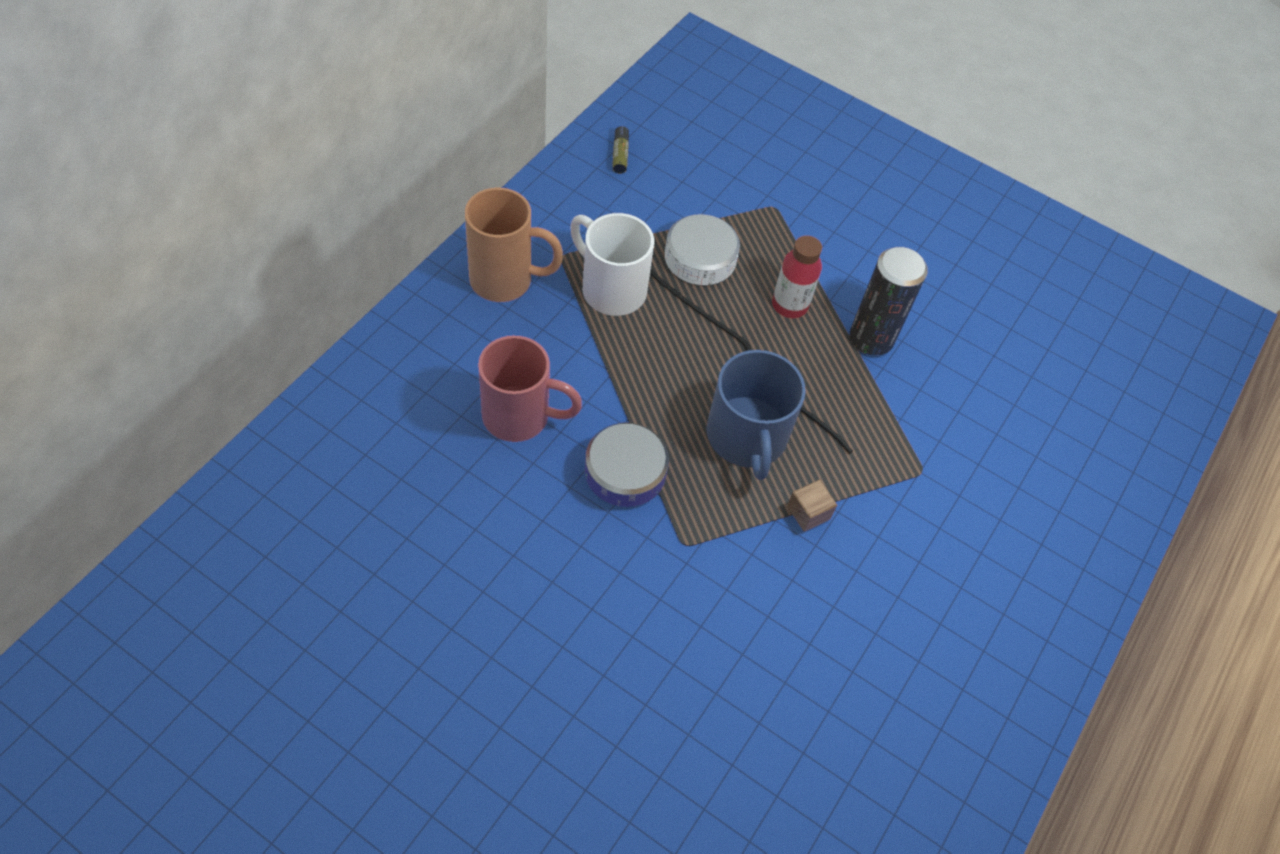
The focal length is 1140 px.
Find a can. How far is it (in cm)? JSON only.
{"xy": [887, 300], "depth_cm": 120.7}
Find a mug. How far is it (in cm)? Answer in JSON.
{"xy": [757, 398], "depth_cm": 124.3}
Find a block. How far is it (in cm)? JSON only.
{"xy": [811, 505], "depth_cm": 114.7}
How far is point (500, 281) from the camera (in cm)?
126.2
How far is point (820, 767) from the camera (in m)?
1.044
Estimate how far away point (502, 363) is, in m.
1.188
